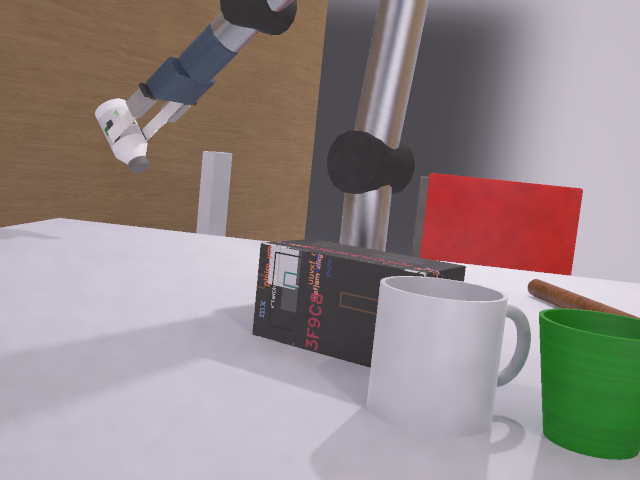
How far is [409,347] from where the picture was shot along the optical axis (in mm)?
471

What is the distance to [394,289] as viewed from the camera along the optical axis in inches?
18.85

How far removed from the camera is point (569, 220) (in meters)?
2.07

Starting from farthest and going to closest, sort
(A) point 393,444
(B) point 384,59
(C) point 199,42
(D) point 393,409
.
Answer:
(C) point 199,42 > (B) point 384,59 > (D) point 393,409 > (A) point 393,444

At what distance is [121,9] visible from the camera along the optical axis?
4076 millimetres

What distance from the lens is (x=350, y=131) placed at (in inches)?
32.96

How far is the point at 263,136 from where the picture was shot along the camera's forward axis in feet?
17.73

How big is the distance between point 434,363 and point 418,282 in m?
0.09

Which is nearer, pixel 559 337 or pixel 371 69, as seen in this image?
pixel 559 337

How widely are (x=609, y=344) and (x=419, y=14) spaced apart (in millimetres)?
494

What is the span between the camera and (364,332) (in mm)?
610

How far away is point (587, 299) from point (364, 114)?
1.204ft

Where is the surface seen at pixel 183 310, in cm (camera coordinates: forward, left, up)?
(74.7, 13.9, -7.2)

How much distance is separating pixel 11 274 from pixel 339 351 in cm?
43.1

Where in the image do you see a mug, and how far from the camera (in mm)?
(441,354), 464 mm

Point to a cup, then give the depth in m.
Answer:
(591, 382), 0.451 m

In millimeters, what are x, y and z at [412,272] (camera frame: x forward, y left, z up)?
(584, -74, -26)

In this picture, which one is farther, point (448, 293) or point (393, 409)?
point (448, 293)

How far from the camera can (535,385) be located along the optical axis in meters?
0.61
